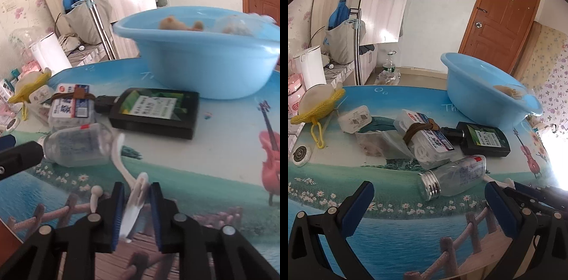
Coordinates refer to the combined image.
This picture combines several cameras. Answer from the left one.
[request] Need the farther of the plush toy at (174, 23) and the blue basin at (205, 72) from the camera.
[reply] The blue basin
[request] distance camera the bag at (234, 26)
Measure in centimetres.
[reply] Roughly 11.3 cm
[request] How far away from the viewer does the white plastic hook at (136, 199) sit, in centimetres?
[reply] Roughly 11.5 cm
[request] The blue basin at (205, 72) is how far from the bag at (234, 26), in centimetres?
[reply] Roughly 6.5 cm
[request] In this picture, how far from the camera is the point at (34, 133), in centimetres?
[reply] Roughly 22.2 cm
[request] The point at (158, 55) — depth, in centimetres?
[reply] Roughly 15.2 cm
